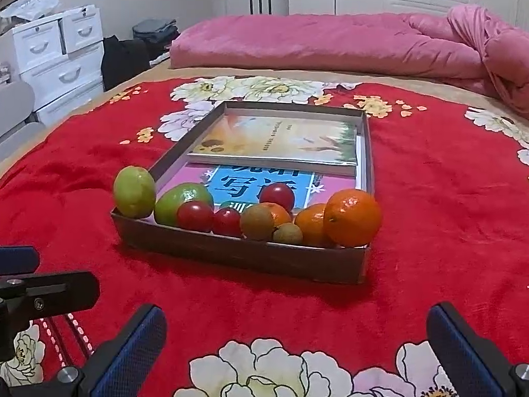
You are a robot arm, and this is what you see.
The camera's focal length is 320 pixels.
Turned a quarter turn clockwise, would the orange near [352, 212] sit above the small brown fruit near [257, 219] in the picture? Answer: no
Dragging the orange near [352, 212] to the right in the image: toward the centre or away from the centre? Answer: away from the centre
